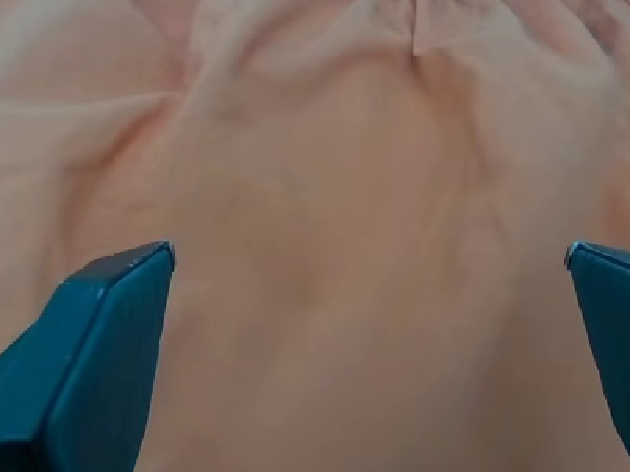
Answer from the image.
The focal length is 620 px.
1. What's the depth to the spot at pixel (305, 86)?
Options: 1.930 m | 0.401 m | 0.183 m | 0.879 m
0.183 m
2. Tell me how far into the scene the spot at pixel (313, 194) sits, measured from the camera.
Options: 0.642 m | 0.325 m | 1.268 m | 0.164 m
0.164 m
3. If I'm looking through this camera, how far away is the spot at pixel (483, 249)?
Options: 0.084 m | 0.149 m | 0.266 m | 0.472 m
0.149 m
4. Guess how far the spot at pixel (254, 172) is from the lens.
Options: 0.347 m | 0.166 m
0.166 m
5. What is the depth value of the spot at pixel (260, 247)?
Options: 0.109 m | 0.159 m
0.159 m
6. what is distance of the spot at pixel (244, 255) to the camera
Options: 0.038 m | 0.078 m | 0.158 m
0.158 m
7. Distance of the spot at pixel (233, 127) from the lens?
Options: 0.084 m | 0.171 m
0.171 m
